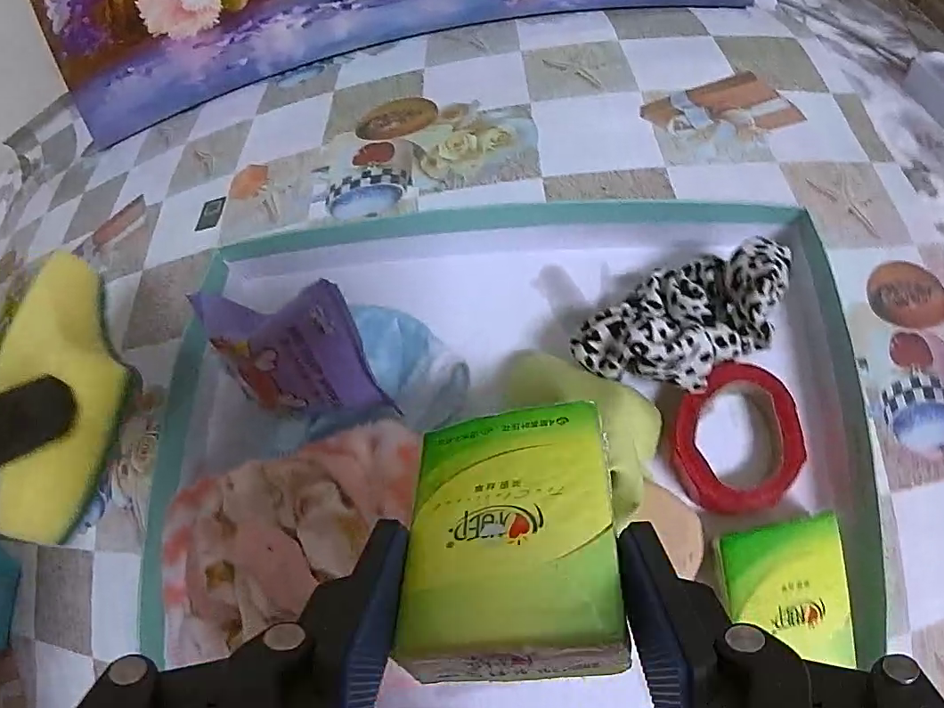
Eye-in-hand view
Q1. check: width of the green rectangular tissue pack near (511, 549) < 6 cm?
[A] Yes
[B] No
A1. [A] Yes

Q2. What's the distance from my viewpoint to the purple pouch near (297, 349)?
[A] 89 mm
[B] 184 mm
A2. [B] 184 mm

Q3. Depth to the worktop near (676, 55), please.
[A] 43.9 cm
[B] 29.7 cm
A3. [B] 29.7 cm

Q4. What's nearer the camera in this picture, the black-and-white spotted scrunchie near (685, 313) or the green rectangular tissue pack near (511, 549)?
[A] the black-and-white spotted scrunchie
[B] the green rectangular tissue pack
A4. [B] the green rectangular tissue pack

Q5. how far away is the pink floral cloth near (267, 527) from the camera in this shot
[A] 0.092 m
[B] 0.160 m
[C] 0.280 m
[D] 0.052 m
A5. [B] 0.160 m

